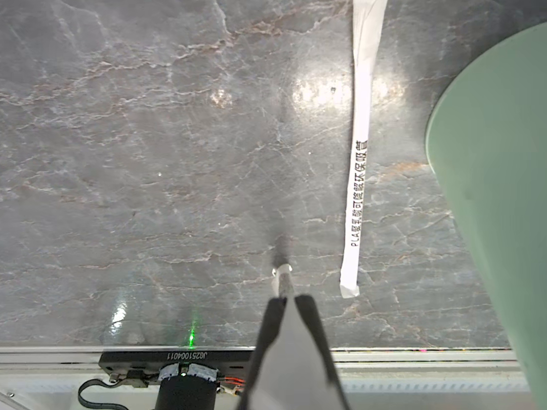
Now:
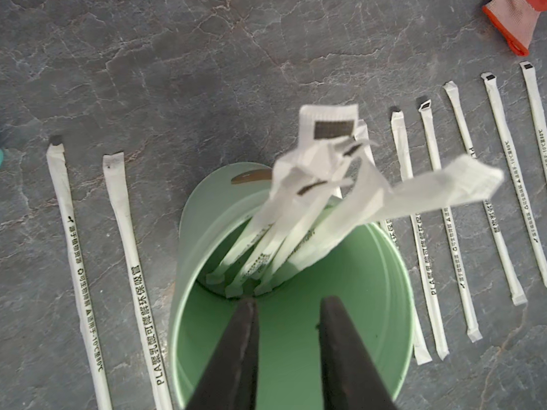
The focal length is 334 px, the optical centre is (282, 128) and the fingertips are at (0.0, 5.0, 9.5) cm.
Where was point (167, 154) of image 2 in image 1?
out of view
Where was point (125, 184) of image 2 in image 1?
[381, 20]
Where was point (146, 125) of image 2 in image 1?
out of view
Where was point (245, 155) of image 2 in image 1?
out of view
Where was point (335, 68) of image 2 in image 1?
out of view
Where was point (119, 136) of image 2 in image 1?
out of view
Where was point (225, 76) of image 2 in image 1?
out of view
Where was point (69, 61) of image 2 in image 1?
out of view
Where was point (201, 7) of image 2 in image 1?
out of view
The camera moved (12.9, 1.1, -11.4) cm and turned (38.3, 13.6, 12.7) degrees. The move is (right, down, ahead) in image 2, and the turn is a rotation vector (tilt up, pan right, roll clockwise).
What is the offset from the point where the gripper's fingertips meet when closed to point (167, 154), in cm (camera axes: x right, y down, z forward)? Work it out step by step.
In image 1: out of view, so can't triangulate
Estimated depth ≈ 26.8 cm
Right of the camera = (x - centre x) · depth / focal length = (167 - 282) · 26.8 / 334 = -9.2 cm
Down from the camera = (y - centre y) · depth / focal length = (154 - 128) · 26.8 / 334 = 2.1 cm
Offset = (right, down, depth) - fingertips = (-9.2, 2.1, 26.8) - (0.0, 5.0, 9.5) = (-9.2, -2.9, 17.3) cm
Between the fingers? no
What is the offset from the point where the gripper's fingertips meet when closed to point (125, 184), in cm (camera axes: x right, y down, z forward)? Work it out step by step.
In image 1: (381, 20)
Lens distortion: small
Corrected for the turn = (381, 20) rotated by (-38.3, -13.6, -12.7) degrees = (297, 241)
Shift in x = 297 - 125 = 172 px
Pixels from centre = 297 - 282 = 15 px
Depth = (focal length · move right - pixels from centre · move ahead) / shift = (334 · 12.9 - 15 · (-11.4)) / 172 = (4308.6 - (-171)) / 172 = 4479.6 / 172 = 26.0 cm
Right of the camera ≈ -12.3 cm
Down from the camera ≈ 4.1 cm
Offset = (right, down, depth) - fingertips = (-12.3, 4.1, 26.0) - (0.0, 5.0, 9.5) = (-12.3, -0.9, 16.5) cm
Between the fingers? no
